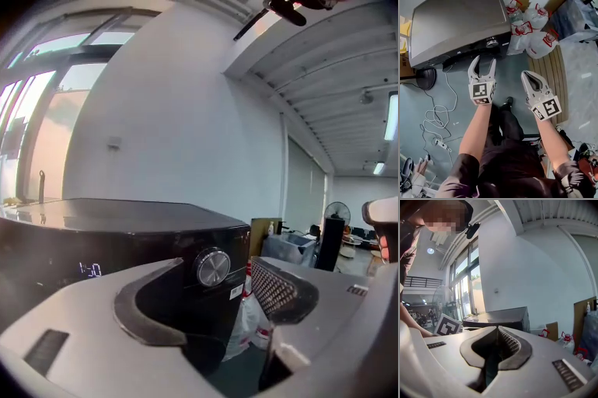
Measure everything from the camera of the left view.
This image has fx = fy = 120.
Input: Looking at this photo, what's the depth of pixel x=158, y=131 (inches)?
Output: 32.8 inches.
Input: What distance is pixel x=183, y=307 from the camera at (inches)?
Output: 6.6 inches.
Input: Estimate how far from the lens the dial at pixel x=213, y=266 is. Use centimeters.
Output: 17.3 centimeters.
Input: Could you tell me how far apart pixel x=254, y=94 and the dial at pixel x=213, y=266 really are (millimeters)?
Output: 1942 millimeters.
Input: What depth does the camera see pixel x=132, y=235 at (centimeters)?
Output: 14.8 centimeters.
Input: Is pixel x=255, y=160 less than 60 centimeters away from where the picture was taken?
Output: No.
